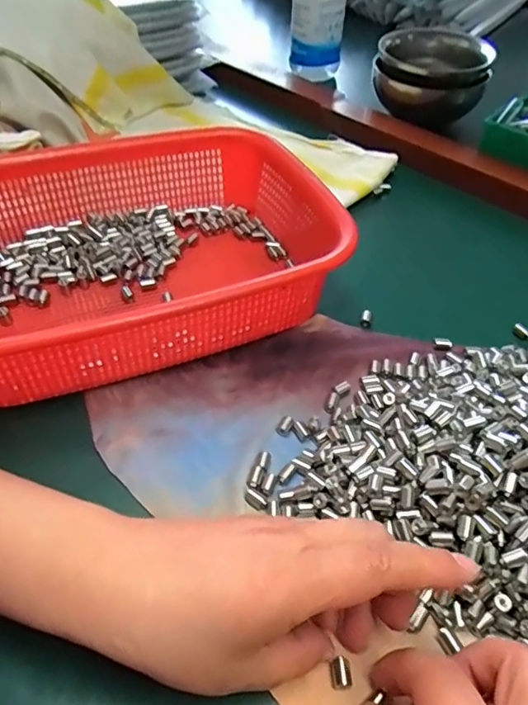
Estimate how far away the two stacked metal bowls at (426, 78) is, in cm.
61.9
